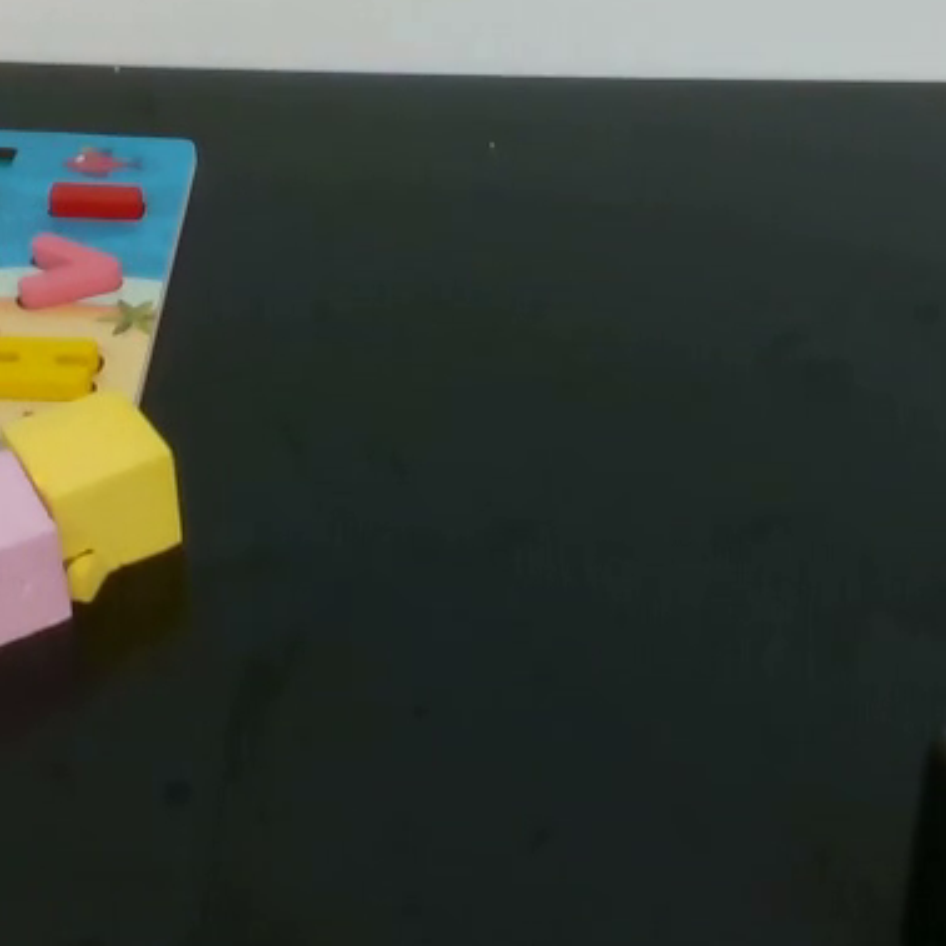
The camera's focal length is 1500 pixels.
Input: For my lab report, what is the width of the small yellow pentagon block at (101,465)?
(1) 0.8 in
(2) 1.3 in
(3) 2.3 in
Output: 2
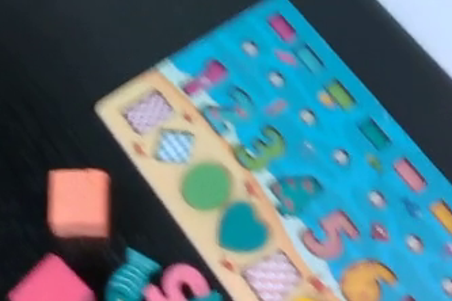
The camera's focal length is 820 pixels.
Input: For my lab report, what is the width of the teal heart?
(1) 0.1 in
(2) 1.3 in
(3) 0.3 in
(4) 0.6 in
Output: 2
